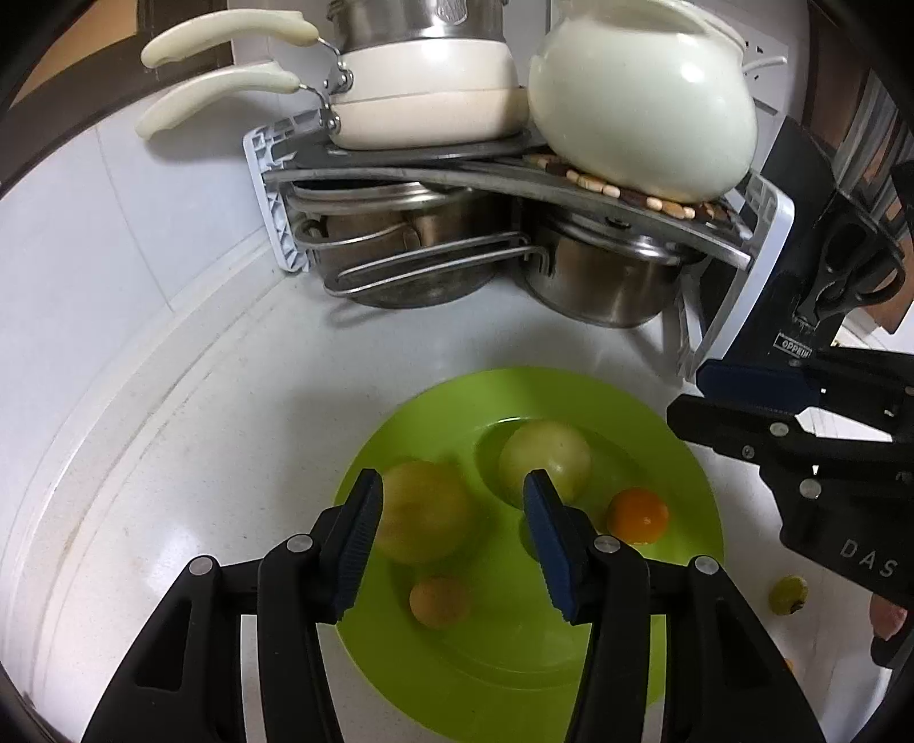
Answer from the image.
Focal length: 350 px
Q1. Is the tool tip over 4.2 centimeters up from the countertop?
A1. yes

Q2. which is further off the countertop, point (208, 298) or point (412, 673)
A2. point (208, 298)

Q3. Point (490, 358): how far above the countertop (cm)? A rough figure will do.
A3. about 0 centimeters

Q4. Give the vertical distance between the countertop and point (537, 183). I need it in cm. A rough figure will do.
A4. about 13 centimeters

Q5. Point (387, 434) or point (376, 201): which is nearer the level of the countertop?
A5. point (387, 434)

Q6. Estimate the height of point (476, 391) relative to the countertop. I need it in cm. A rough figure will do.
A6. about 2 centimeters

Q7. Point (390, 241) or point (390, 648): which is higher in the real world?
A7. point (390, 241)

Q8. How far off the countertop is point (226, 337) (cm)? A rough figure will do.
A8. about 0 centimeters

